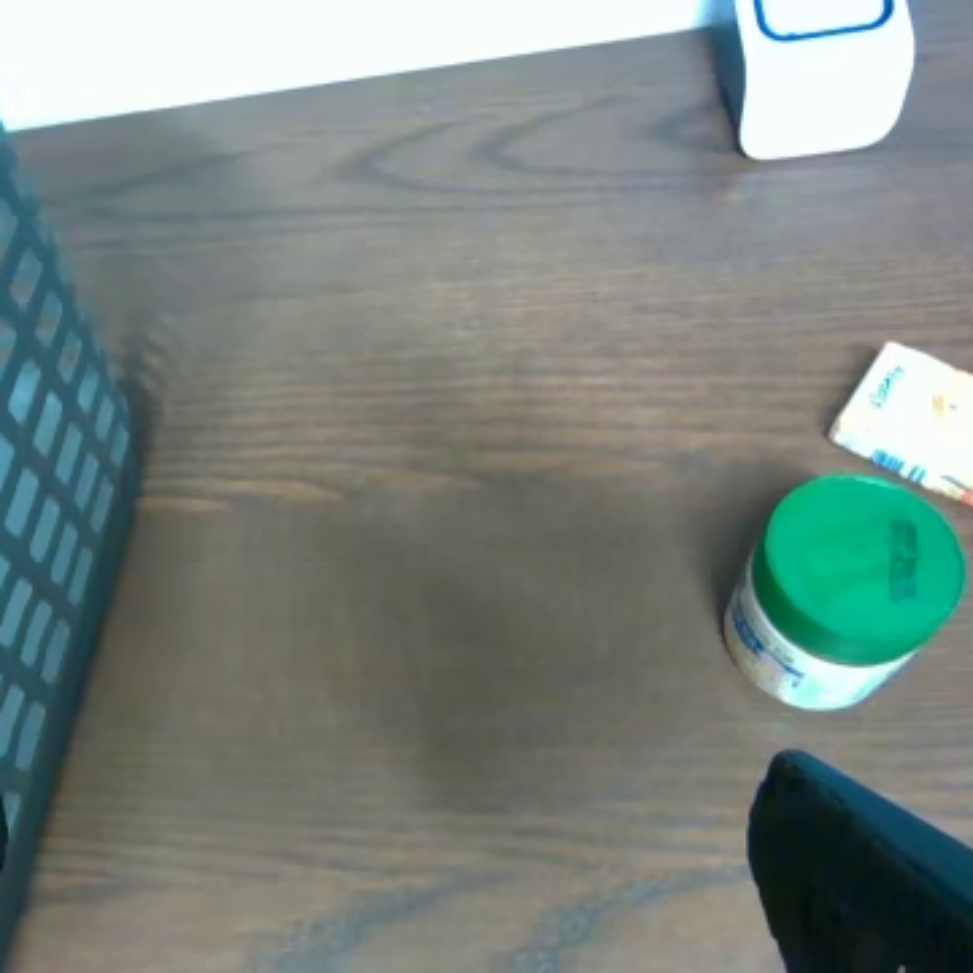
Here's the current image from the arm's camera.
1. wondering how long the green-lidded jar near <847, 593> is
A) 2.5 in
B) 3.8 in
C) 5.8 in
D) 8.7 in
B
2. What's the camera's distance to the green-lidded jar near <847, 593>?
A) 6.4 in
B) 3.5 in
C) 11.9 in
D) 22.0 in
C
